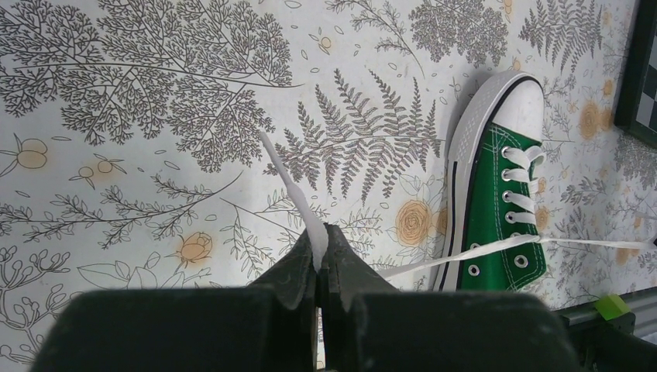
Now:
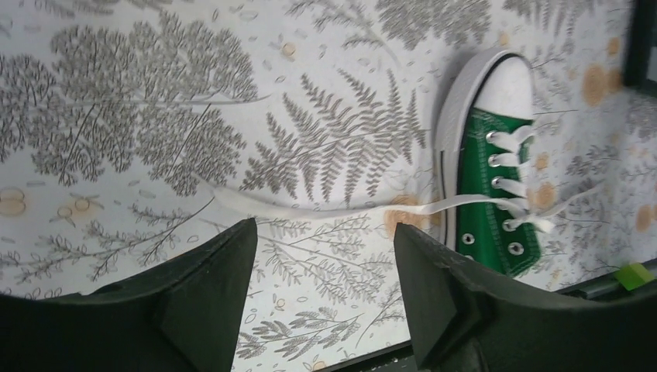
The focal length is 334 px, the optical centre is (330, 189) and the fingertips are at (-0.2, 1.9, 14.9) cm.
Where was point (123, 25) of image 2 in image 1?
out of view
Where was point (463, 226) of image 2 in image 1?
[471, 236]
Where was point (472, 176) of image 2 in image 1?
[484, 187]
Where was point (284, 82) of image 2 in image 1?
[318, 74]
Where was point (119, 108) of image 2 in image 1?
[157, 73]
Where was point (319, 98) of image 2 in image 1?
[348, 95]
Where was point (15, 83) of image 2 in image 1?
[57, 32]
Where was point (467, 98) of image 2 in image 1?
[486, 112]
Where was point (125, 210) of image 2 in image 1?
[148, 178]
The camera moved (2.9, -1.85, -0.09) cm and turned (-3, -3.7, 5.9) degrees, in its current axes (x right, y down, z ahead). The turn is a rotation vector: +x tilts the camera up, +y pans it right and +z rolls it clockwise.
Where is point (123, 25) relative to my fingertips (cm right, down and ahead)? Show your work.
In image 1: out of view, so can't triangulate
Depth ≈ 18.6 cm
Right of the camera ≈ -11.7 cm
Down from the camera ≈ -9.2 cm
From the fingertips = (right, down, depth) − fingertips = (-11.7, -9.2, 18.6) − (-0.2, 1.9, 14.9) = (-11.5, -11.1, 3.7) cm
Is that point where the fingertips would close? no
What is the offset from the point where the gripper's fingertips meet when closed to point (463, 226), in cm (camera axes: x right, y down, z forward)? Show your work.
In image 1: (471, 236)
Lens distortion: small
Without the rotation = (471, 236) rotated by (3, 3.7, -5.9) degrees = (500, 203)
Disparity in x = 500 − 463 = 37 px
Pixels from centre = 500 − 330 = 170 px
Depth = (focal length × move right − pixels from centre × move ahead) ÷ disparity = (334 × 2.9 − 170 × (-0.09)) ÷ 37 = (968.6 − (-15.3)) ÷ 37 = 983.9 ÷ 37 = 26.6 cm
Right of the camera = (x − centre x) × depth ÷ focal length = (463 − 330) × 26.6 ÷ 334 = 10.6 cm
Down from the camera = (y − centre y) × depth ÷ focal length = (226 − 189) × 26.6 ÷ 334 = 2.9 cm
From the fingertips = (right, down, depth) − fingertips = (10.6, 2.9, 26.6) − (-0.2, 1.9, 14.9) = (10.8, 1.0, 11.7) cm
Is that point where the fingertips would close? no
